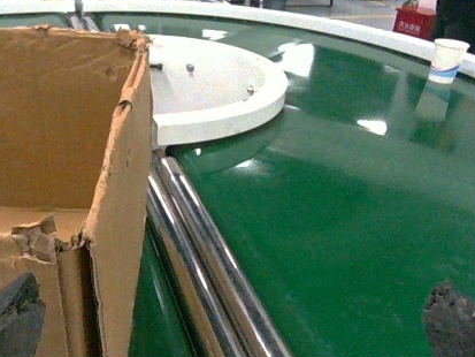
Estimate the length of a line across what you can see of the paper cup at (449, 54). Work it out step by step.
Actual size ≈ 10.1 cm
Edges: (444, 83), (452, 39)
Size in the image = sqrt((452 - 444)^2 + (83 - 39)^2) = 45 px
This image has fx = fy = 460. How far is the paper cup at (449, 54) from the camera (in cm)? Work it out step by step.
Depth = focal length * actual size / size in the image = 460 * 10.1 / 45 = 103.2 cm
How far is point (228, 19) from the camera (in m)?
1.500
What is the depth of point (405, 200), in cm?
59.3
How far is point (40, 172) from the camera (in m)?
0.475
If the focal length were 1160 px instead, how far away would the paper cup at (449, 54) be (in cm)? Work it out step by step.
Depth = focal length * actual size / size in the image = 1160 * 10.1 / 45 = 260.4 cm
